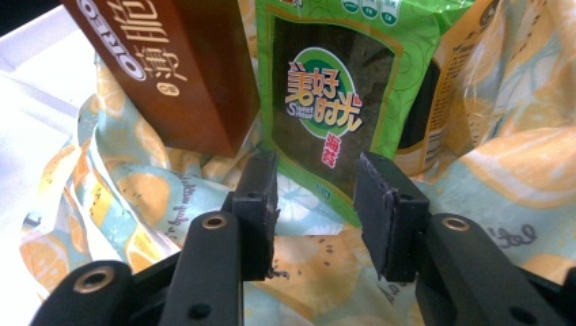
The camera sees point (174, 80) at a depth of one hundred forty-five millimetres.
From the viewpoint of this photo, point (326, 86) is one hundred fifty-eight millimetres away.
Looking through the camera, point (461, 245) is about sixty-one millimetres away.
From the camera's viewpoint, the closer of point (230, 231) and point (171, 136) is point (230, 231).
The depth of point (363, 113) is one hundred forty-six millimetres.
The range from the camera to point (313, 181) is one hundred ninety-seven millimetres.
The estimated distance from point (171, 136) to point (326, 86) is ninety-six millimetres.
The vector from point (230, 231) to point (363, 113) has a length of one hundred two millimetres.
